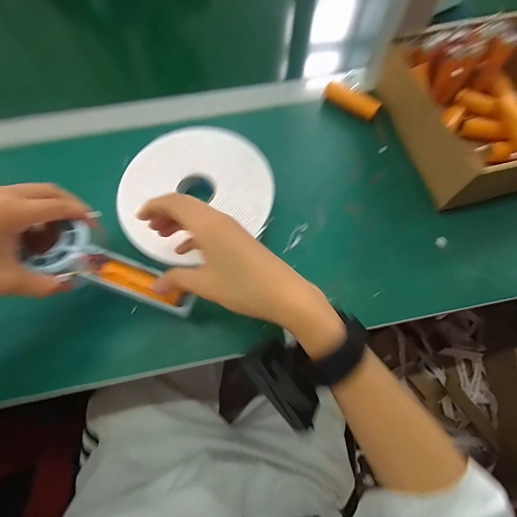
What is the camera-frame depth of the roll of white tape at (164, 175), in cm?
34.1
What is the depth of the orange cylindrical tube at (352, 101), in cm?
38.5
